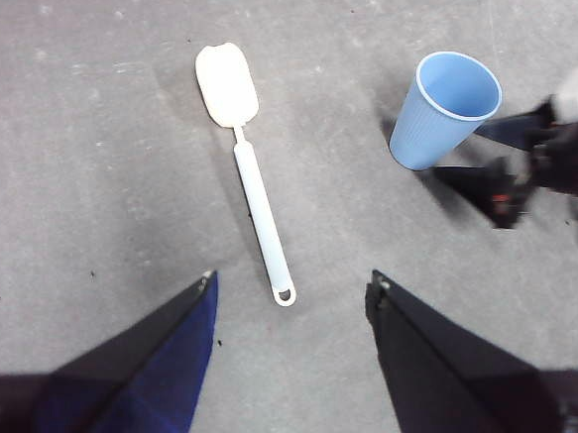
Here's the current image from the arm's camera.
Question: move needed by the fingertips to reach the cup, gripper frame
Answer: I'd say 0.163 m right, 0.009 m up and 0.350 m forward.

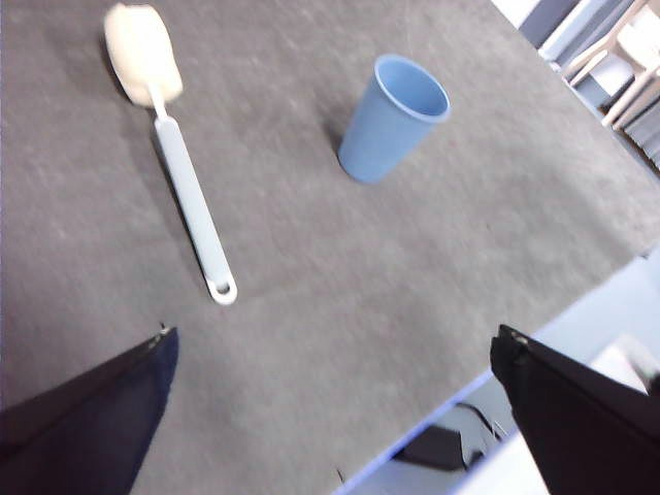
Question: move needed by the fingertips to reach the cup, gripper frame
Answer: I'd say 0.036 m right, 0.012 m up and 0.351 m forward.

